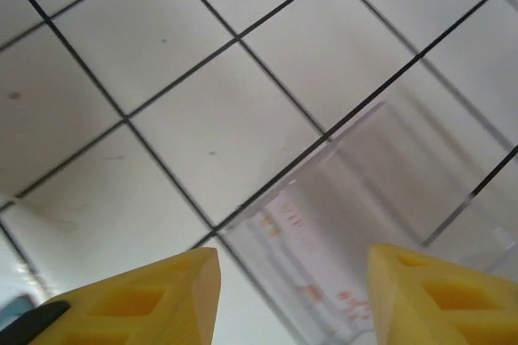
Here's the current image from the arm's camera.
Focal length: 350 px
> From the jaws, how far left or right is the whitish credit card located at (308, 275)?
Looks like 1.2 cm right.
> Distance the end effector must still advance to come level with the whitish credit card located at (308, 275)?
About 9.1 cm along the axis.
